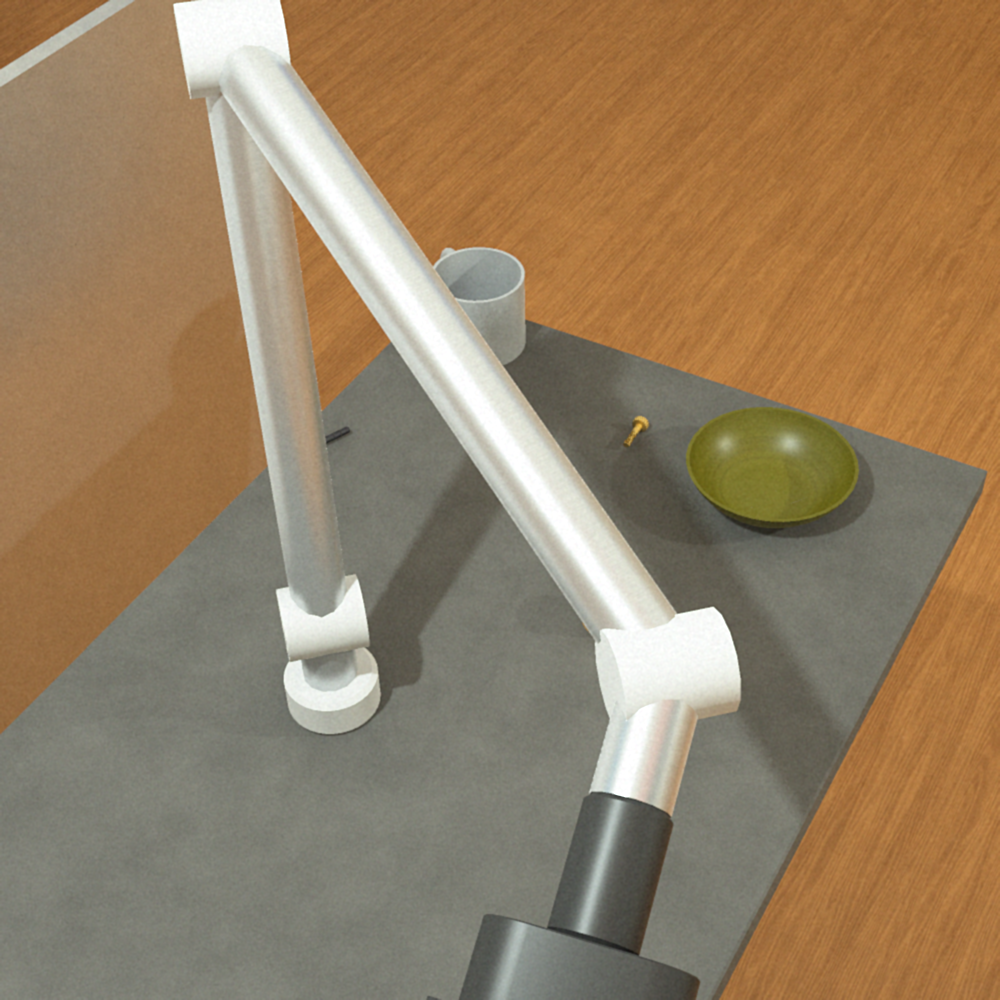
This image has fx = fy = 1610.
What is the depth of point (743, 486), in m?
1.394
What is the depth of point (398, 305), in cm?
85.4
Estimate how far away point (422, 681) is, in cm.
124.7
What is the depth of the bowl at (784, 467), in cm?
135.6
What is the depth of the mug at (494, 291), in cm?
156.3
